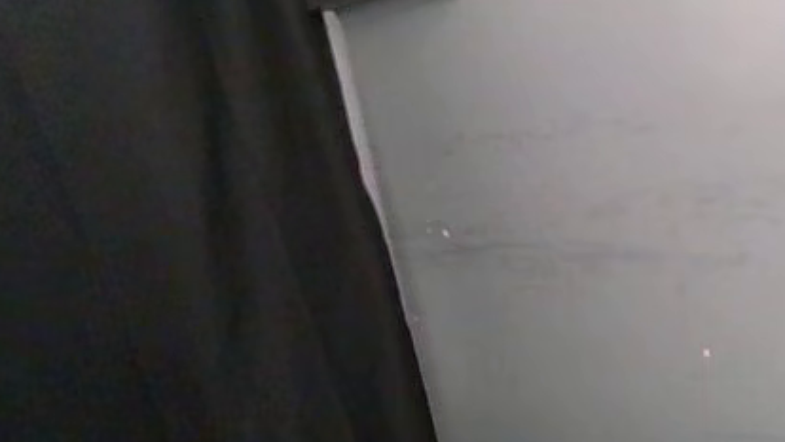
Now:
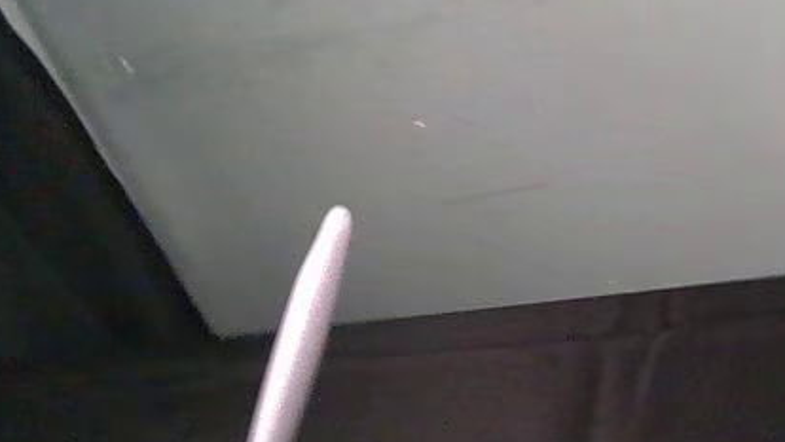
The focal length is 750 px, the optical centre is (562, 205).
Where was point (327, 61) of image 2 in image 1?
[628, 274]
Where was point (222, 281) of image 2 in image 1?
[470, 440]
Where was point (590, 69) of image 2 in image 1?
out of view
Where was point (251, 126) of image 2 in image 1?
[539, 312]
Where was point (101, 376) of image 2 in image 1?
out of view
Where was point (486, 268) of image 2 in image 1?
out of view
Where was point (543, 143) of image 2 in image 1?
out of view
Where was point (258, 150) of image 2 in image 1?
[540, 335]
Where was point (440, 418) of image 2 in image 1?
out of view
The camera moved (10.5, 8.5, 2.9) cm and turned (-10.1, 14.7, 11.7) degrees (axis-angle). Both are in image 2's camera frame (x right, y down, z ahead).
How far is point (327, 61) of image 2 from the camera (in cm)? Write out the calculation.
In image 1: (628, 274)
Lens distortion: small
Without the rotation = (628, 274) rotated by (10.1, -14.7, -11.7) degrees = (434, 147)
Parallax in x = 434 - 327 = 107 px
Pixels from centre = 434 - 562 = -128 px
Depth = (focal length * move right - pixels from centre * move ahead) / parallax = (750 * 10.5 - (-128) * 2.9) / 107 = (7875 - (-371.2)) / 107 = 8246.2 / 107 = 77.1 cm
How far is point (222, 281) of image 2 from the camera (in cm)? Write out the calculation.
In image 1: (470, 440)
Lens distortion: small
Without the rotation = (470, 440) rotated by (10.1, -14.7, -11.7) degrees = (312, 344)
Parallax in x = 312 - 222 = 90 px
Pixels from centre = 312 - 562 = -250 px
Depth = (focal length * move right - pixels from centre * move ahead) / parallax = (750 * 10.5 - (-250) * 2.9) / 90 = (7875 - (-725)) / 90 = 8600 / 90 = 95.6 cm
